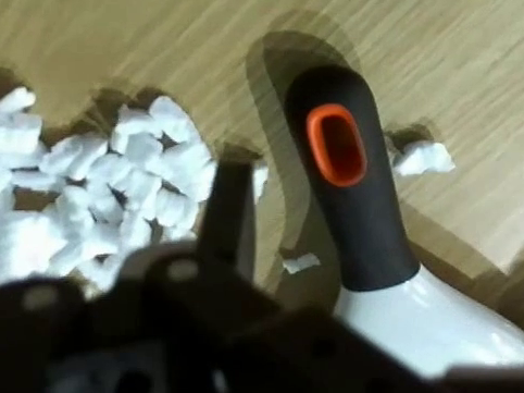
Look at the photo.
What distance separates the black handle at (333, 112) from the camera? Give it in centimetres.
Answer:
31.7 cm
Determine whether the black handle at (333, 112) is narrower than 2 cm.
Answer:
no
